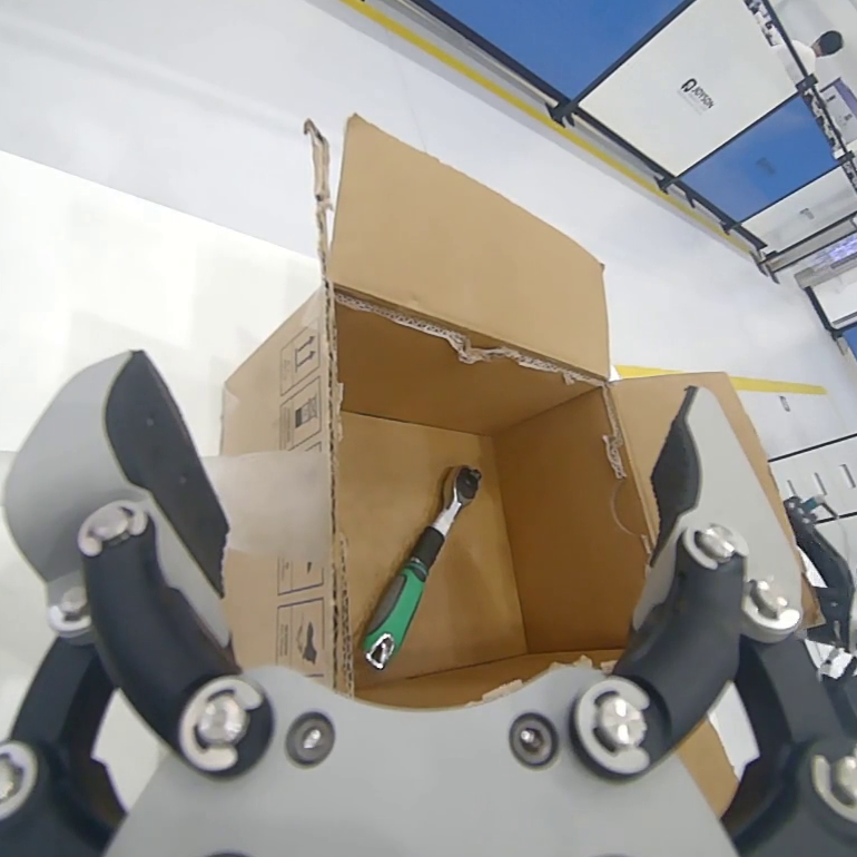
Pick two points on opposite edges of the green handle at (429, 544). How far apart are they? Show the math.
Real size ≈ 19.7 cm
Edge pixels: (370, 664), (468, 466)
Size in pixels = √((468 − 370)² + (664 − 466)²) = 221 px
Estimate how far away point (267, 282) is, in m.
0.49
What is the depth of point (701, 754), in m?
0.35
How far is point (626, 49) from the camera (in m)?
2.72
